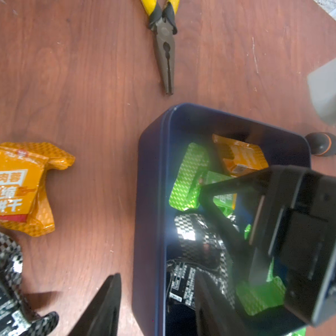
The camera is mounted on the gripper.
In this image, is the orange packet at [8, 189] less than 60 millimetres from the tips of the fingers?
No
